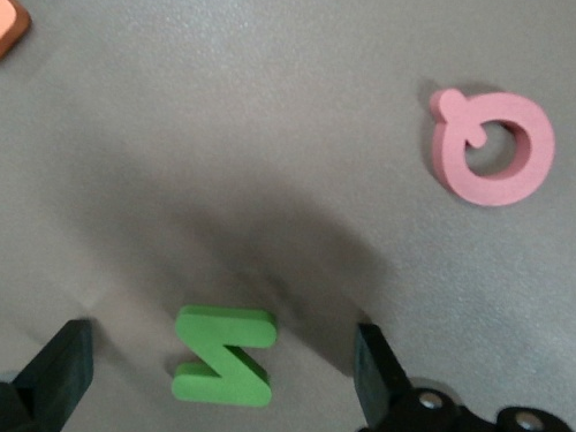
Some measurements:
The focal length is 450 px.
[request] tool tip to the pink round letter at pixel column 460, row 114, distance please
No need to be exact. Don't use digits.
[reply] One hundred twelve millimetres
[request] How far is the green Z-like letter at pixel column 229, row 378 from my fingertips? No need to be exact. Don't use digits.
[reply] Twenty-three millimetres
